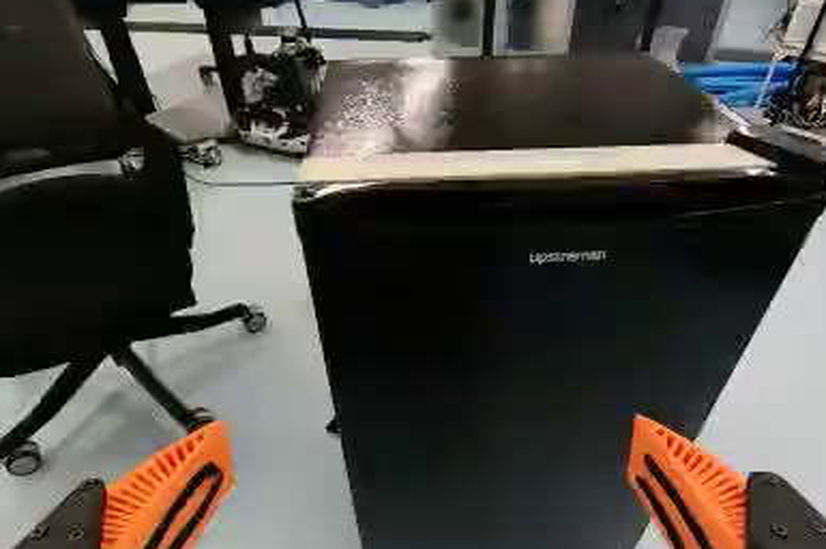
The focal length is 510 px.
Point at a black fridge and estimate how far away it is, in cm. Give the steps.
Position in the image: (528, 367)
Edge pixels: (317, 333), (769, 305)
Span in pixels = √((769 - 317)² + (333 - 305)²) = 453 px
True span ≈ 45.2 cm
Depth = focal length · true span / span in pixels = 510 · 45.2 / 453 = 50.9 cm
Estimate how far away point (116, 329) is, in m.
0.87
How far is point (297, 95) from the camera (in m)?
2.33
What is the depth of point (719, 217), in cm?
44.0
